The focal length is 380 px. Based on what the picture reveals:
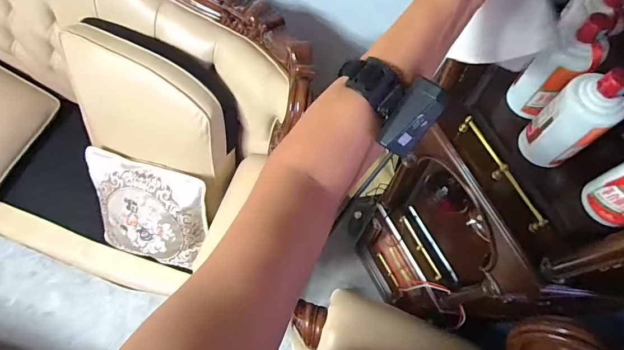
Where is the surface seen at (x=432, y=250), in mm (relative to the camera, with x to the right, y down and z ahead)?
(353, 220, 1097)

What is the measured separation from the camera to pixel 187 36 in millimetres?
1165

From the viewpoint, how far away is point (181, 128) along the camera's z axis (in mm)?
1785

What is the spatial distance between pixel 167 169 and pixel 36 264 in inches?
39.62

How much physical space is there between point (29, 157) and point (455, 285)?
1.74 m

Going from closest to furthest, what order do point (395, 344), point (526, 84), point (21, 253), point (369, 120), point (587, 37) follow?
point (369, 120), point (587, 37), point (526, 84), point (395, 344), point (21, 253)

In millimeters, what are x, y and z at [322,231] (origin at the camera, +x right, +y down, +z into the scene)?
(10, 52, 347)

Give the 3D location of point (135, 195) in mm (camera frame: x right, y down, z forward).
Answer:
(-591, 70, 1258)

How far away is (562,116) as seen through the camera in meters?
0.52

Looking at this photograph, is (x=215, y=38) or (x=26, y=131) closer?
(x=215, y=38)

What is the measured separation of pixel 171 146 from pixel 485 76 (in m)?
1.48

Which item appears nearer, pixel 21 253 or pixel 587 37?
pixel 587 37

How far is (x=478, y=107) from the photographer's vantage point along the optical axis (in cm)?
69.4

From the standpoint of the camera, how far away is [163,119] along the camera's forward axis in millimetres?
1688

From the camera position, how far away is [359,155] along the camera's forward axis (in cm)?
36.0

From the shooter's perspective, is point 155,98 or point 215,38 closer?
point 215,38

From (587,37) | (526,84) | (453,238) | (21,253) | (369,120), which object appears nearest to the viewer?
(369,120)

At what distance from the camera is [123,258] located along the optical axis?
1.57m

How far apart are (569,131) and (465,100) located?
0.19 metres

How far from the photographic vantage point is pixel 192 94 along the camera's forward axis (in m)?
1.10

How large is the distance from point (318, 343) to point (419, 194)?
1.753ft

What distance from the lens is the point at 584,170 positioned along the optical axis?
66.4 centimetres

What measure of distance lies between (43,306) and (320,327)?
4.700 feet
